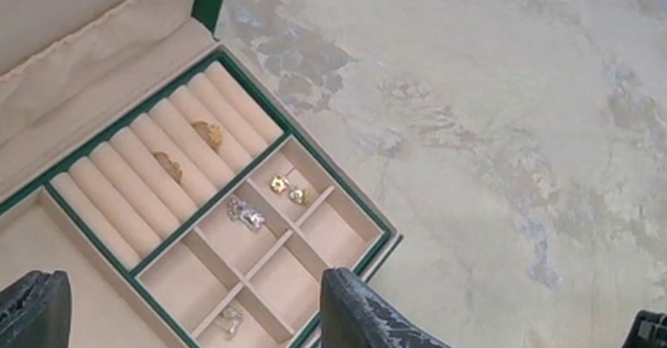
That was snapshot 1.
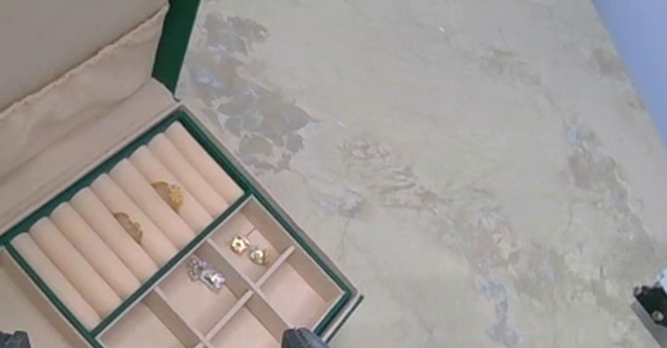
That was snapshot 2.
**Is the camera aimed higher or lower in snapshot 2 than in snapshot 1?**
higher

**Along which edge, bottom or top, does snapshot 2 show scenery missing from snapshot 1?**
top

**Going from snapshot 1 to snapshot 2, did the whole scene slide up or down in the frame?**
down

